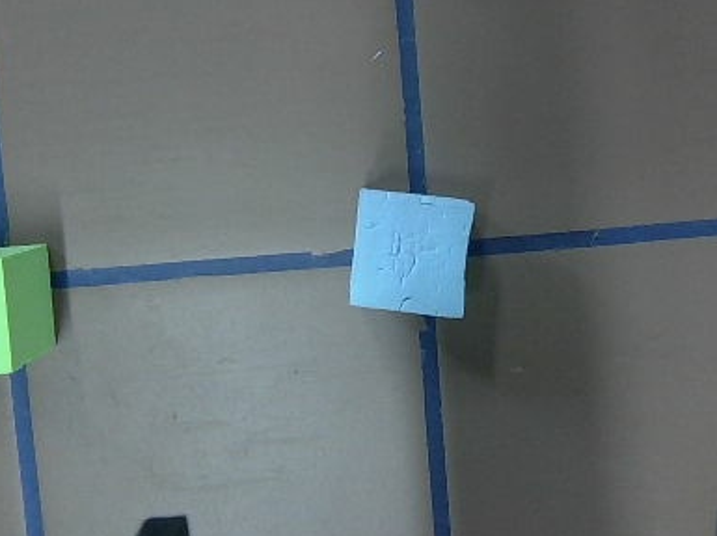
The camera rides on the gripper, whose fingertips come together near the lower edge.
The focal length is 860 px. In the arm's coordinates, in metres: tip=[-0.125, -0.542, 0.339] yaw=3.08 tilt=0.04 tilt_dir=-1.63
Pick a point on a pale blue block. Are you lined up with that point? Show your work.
Pale blue block: pixel (410, 237)
Spot straight below the gripper: (405, 290)
Error right in the image ≈ 0.002 m
Error up in the image ≈ 0.028 m
Image right, in the arm's axes = (cos(yaw), sin(yaw)) = (cos(3.08), sin(3.08)) = (-0.998, 0.062)
Image up, in the arm's axes = (-sin(yaw), cos(yaw)) = (-0.062, -0.998)
Move = error right · image right + error up · image up = 0.002 · (-0.998, 0.062) + 0.028 · (-0.062, -0.998) = (-0.004, -0.028) m
Target = tip + move = (-0.125, -0.542) + (-0.004, -0.028) = (-0.129, -0.570) m
Distance to move = √((-0.004)² + (-0.028)²) = 0.028 m
Lined up (within 0.02 m)? 0.028 ≥ 0.02, so no
